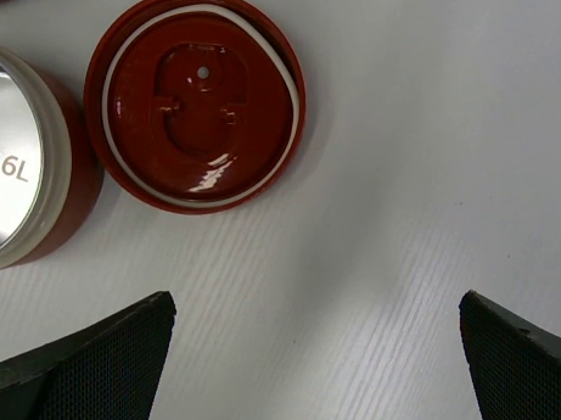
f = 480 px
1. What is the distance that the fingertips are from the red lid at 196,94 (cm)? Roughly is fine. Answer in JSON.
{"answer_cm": 16}
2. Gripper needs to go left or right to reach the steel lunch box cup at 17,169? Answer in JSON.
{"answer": "left"}
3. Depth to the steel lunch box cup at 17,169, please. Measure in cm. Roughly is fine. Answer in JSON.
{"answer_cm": 26}
